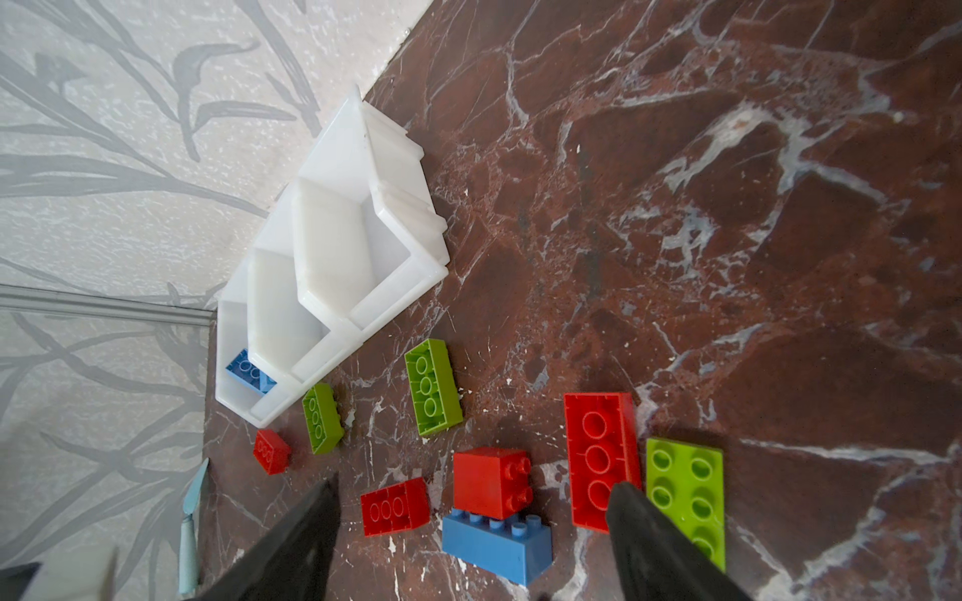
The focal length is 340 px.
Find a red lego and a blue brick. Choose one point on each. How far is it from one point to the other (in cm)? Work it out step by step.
Red lego: at (492, 491), depth: about 20.5 cm
Blue brick: at (509, 547), depth: about 19.3 cm
Gap across the image: about 2.5 cm
Depth gap = 20.5 - 19.3 = 1.2 cm
Total distance = sqrt(gap across the image^2 + depth gap^2) = sqrt(2.5^2 + 1.2^2) = 2.8 cm
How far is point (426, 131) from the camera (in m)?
0.351
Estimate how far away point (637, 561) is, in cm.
7.9
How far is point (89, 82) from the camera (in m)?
0.406
